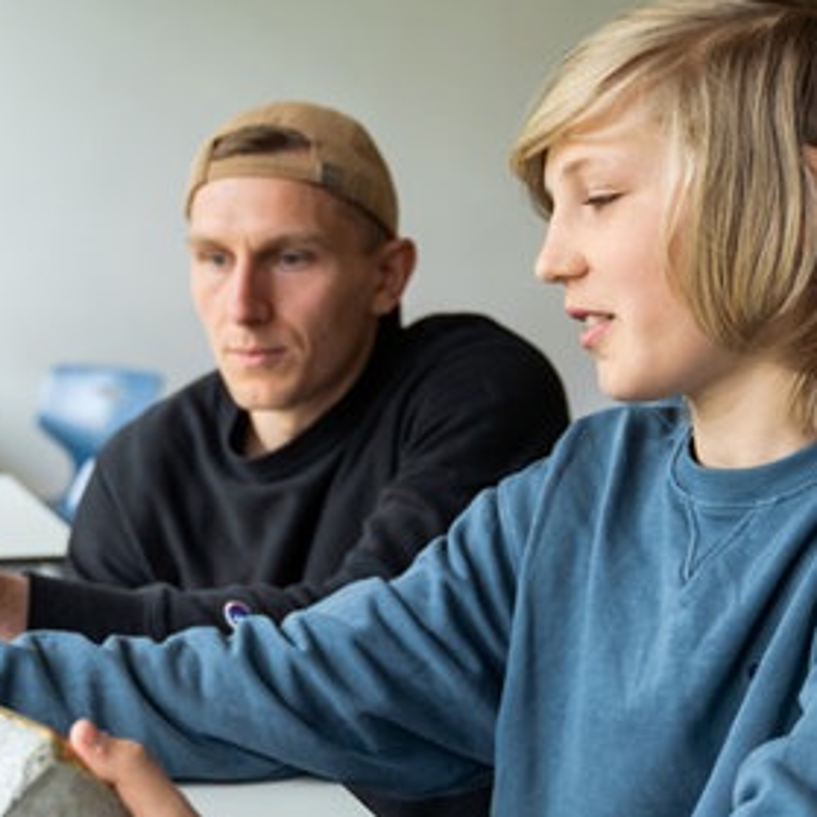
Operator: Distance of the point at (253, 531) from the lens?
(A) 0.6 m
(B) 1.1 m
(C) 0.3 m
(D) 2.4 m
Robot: D
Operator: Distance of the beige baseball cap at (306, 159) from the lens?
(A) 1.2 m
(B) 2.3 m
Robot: B
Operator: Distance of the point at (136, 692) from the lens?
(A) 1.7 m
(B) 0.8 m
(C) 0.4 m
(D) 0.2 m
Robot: A
